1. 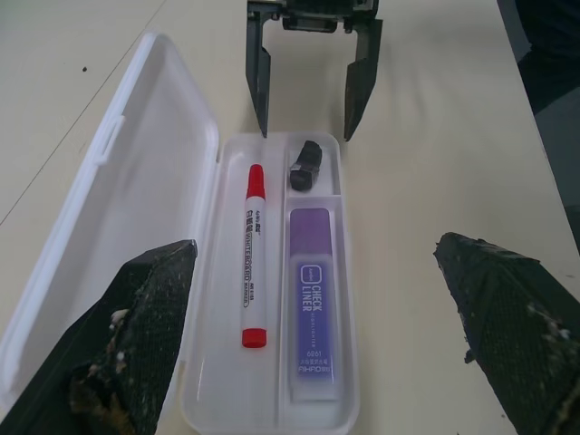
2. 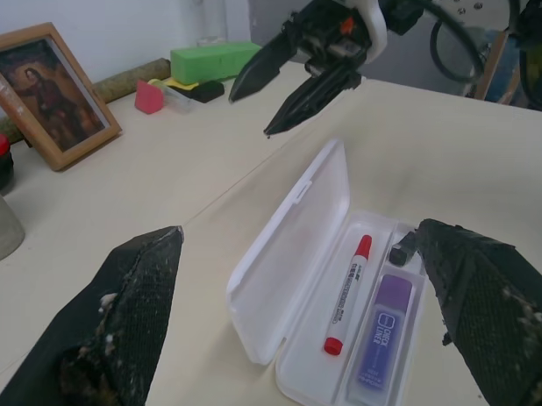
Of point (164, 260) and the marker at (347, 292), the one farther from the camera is the marker at (347, 292).
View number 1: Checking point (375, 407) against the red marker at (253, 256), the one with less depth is point (375, 407).
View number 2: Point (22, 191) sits 45.7cm from the camera.
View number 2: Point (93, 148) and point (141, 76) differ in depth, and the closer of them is point (93, 148).
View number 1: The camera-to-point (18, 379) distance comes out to 11.5cm.
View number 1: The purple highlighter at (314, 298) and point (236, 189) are 10.8cm apart.
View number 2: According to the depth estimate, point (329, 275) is 32.5cm from the camera.
